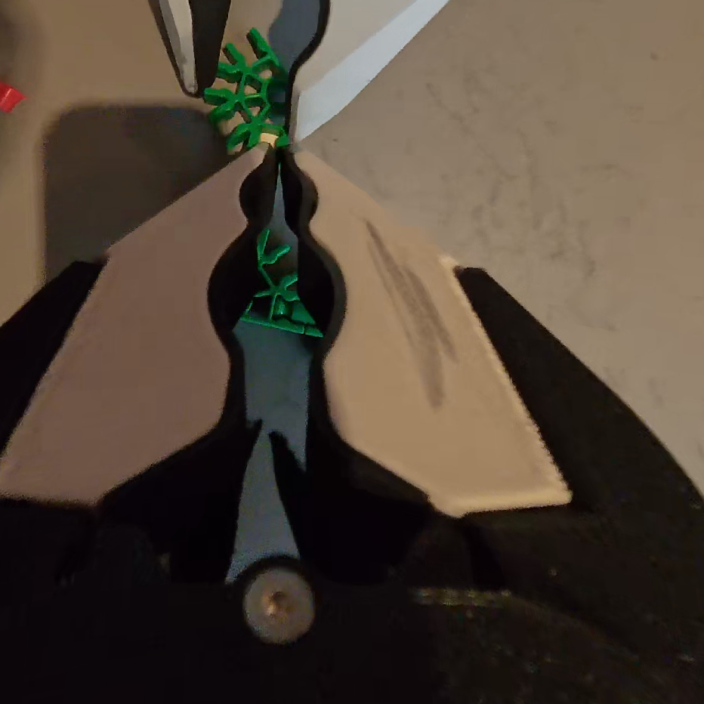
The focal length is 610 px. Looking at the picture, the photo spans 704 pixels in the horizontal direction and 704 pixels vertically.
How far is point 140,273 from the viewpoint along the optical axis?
90mm

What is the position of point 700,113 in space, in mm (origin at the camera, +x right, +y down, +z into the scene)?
(97, -69, 172)

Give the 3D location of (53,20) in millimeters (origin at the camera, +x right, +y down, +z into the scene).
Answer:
(-80, -88, 139)

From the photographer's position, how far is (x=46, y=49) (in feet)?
0.46

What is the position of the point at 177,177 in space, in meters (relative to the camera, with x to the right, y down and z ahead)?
(-0.046, -0.046, 0.150)

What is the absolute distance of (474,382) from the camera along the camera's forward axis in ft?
0.27

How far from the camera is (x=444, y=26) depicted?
0.16m

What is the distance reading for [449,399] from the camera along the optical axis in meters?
0.08

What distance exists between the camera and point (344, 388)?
0.259ft

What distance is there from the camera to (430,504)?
0.231 ft

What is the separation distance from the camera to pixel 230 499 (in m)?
0.16

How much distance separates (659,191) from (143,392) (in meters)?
0.15

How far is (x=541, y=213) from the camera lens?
168mm
